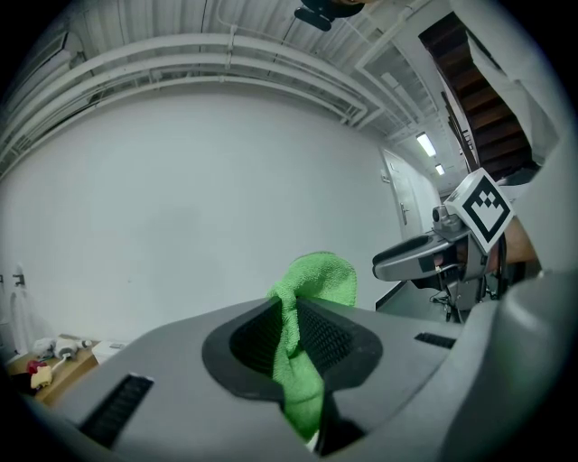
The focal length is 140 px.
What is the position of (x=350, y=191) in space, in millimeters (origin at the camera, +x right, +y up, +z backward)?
(611, 386, -1252)

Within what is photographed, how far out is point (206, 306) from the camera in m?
0.659

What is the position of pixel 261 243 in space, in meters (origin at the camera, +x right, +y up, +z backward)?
(-0.172, -0.078, -0.841)

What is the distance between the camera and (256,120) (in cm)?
94.7

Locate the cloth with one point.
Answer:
(302, 360)

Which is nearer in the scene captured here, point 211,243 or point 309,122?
point 211,243

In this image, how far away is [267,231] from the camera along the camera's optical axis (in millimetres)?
867

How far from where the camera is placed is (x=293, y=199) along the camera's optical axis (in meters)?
0.975

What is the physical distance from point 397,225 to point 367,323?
210.9 cm

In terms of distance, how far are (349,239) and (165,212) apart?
4.501 ft

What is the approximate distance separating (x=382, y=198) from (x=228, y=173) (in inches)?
67.27

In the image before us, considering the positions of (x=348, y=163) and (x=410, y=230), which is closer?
(x=348, y=163)

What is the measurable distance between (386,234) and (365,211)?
464 mm

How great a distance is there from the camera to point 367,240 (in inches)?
49.24

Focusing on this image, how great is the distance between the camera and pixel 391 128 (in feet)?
5.598

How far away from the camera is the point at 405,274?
0.132 metres

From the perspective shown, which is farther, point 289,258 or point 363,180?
point 363,180

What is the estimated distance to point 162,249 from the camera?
1.973 ft
